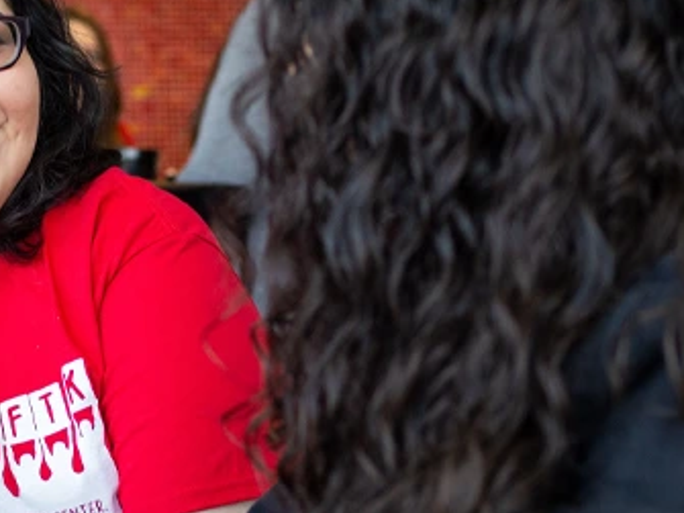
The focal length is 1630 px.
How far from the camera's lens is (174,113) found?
7612 mm

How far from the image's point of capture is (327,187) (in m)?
0.83

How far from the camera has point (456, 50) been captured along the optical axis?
784 millimetres

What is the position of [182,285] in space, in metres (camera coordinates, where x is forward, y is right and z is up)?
(1.51, -0.15, -0.03)

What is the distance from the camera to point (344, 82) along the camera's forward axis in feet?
2.71

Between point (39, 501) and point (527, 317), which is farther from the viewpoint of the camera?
point (39, 501)

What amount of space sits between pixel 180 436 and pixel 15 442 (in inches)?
6.0

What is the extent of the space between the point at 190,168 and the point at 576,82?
1.67 metres

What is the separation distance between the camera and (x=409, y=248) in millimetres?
795

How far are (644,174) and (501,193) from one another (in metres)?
0.07

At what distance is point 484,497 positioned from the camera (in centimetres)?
73

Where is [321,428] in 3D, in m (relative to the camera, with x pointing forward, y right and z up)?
(0.84, -0.01, -0.09)

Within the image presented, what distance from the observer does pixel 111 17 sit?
24.6 feet

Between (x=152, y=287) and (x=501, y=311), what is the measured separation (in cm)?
80

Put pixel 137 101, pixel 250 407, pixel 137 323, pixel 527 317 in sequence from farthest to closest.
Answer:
pixel 137 101, pixel 137 323, pixel 250 407, pixel 527 317

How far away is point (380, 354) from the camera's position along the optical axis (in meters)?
0.82

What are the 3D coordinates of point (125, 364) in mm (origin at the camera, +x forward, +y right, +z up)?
(1466, -196, -98)

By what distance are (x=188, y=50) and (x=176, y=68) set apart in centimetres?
10

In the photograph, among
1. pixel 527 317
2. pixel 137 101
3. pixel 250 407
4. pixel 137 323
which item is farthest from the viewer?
pixel 137 101

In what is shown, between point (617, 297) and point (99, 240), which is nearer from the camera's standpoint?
point (617, 297)

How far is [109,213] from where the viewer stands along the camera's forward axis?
1.60 meters

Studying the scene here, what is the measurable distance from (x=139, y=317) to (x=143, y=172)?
61.5 inches

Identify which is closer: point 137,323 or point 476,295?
point 476,295
